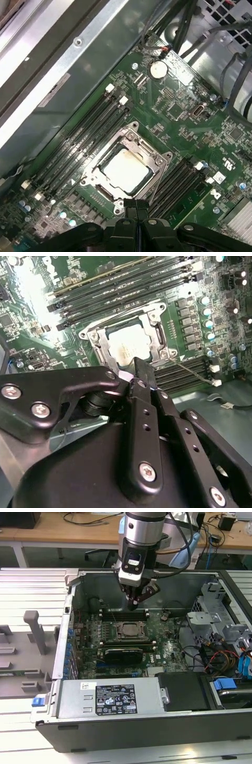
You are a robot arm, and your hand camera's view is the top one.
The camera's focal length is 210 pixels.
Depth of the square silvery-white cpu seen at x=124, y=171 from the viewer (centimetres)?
24.9 centimetres.
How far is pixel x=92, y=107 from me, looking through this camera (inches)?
9.7 inches.
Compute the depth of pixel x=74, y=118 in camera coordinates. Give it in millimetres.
252 millimetres.
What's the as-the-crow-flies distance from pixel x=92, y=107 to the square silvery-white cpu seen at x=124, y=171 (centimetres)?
8.6 centimetres.
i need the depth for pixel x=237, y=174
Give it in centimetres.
26.1 centimetres.
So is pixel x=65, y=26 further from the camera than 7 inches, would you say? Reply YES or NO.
NO.
